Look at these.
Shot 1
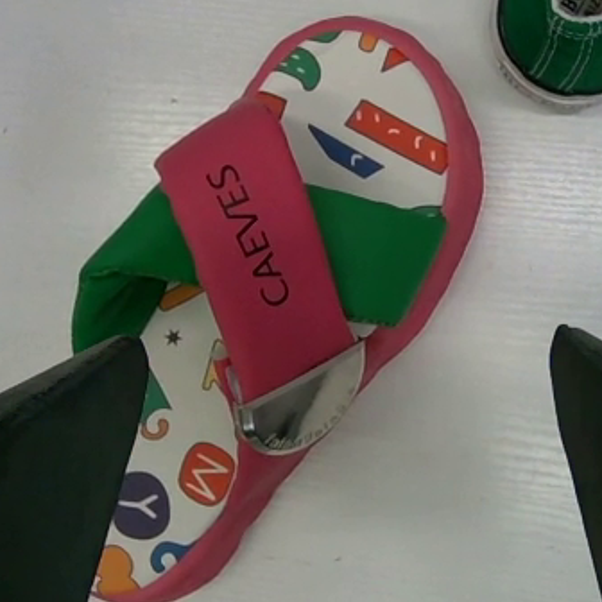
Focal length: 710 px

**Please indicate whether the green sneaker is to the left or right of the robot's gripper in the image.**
Right

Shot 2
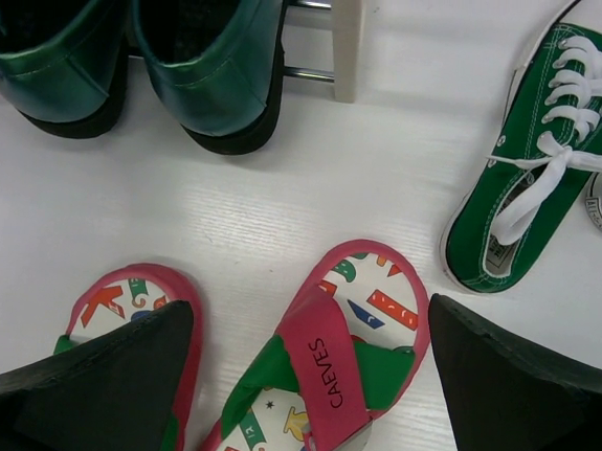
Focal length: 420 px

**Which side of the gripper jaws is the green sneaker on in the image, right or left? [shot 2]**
Right

